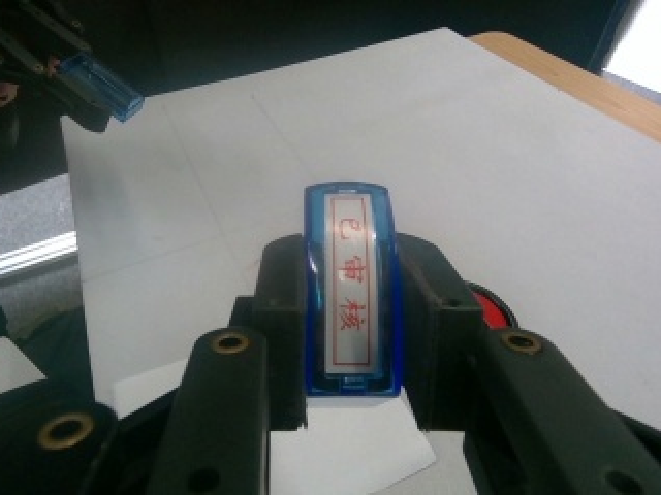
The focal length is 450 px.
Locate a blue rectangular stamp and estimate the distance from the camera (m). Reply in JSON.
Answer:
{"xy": [350, 295], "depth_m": 0.093}

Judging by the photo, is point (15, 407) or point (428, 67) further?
point (428, 67)

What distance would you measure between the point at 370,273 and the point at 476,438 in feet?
0.118

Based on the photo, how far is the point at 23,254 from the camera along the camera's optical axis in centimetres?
122.9

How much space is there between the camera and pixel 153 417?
6.5 cm

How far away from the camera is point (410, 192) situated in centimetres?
37.6

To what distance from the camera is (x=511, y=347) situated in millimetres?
71

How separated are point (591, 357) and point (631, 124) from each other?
0.307m

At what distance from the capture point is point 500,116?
45.4 centimetres

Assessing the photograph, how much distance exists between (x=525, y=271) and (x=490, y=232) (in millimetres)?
41

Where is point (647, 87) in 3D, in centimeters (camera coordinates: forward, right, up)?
(154.8, 105.8, 53.6)

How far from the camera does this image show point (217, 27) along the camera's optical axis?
0.936m

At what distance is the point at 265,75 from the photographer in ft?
1.711

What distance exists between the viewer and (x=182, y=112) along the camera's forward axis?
469 millimetres

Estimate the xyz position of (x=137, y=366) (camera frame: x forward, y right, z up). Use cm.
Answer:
(26.6, -11.7, -7.2)

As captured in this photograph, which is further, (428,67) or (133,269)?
(428,67)

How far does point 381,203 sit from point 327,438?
0.173 meters

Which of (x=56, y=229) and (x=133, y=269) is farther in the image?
(x=56, y=229)
